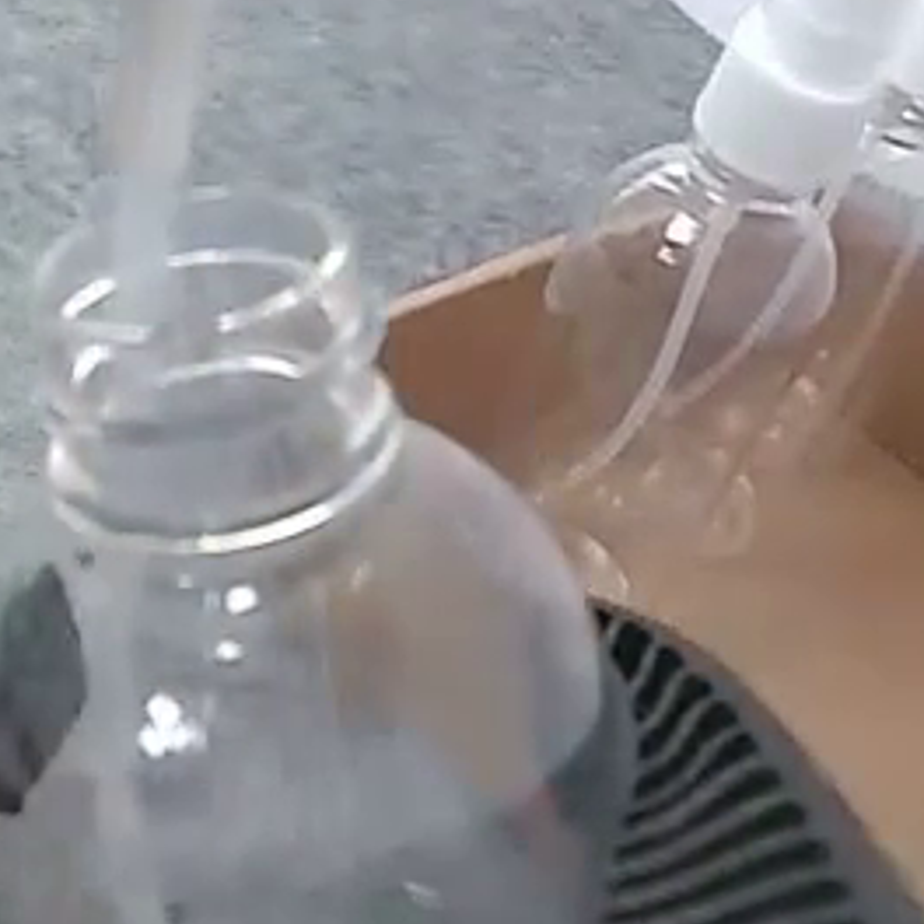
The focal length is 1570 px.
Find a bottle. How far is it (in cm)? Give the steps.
Location: (691, 281)
Endpoints: (602, 192), (833, 275)
Size in the image = √((833 - 602)² + (275 - 192)²) = 245 px
Real size ≈ 4.2 cm
Depth = focal length × real size / size in the image = 1570 × 4.2 / 245 = 26.9 cm
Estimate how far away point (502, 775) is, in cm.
9.9
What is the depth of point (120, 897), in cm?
9.7
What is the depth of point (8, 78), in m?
0.418
